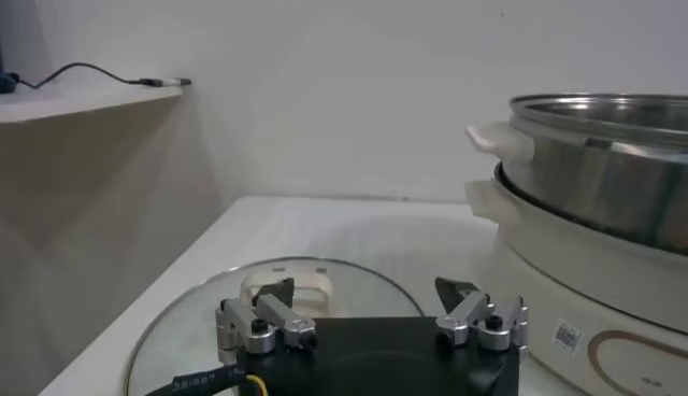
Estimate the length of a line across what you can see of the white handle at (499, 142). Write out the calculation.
Real size ≈ 4.9 cm
Opposite edges: (471, 142), (533, 142)
Size in pixels = 533 - 471 = 62 px
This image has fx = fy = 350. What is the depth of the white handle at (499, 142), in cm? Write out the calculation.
Distance from the camera = focal length × real size / size in pixels = 350 × 4.9 / 62 = 27.7 cm
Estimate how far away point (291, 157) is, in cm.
69.1
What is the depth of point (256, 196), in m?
0.710
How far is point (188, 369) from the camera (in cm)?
32.2
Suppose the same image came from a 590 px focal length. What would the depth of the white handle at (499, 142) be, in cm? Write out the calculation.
Distance from the camera = focal length × real size / size in pixels = 590 × 4.9 / 62 = 46.6 cm
